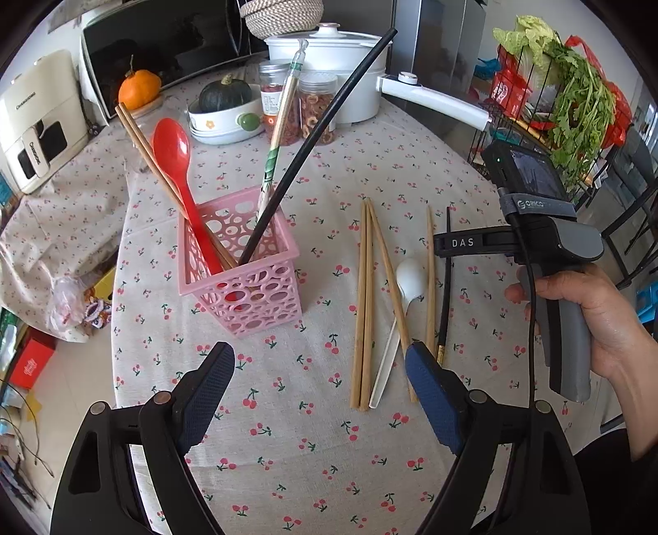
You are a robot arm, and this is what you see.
**Work out how far the pink basket is from the camera's viewpoint. Use centimetres.**
14 cm

**Distance, point (339, 269) to point (196, 101) (centimetres)?**
42 cm

**Give a pixel on the red spoon, and its distance along the optical axis in centimetres.**
(177, 165), 15 cm

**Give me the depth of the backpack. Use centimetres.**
not in view

